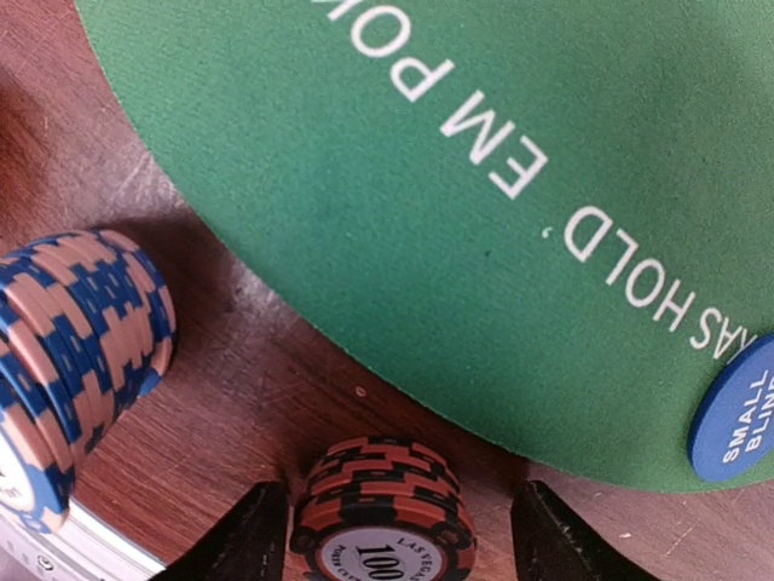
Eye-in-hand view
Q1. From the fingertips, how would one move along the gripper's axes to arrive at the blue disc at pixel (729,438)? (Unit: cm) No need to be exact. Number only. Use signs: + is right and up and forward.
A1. [9, 1, 0]

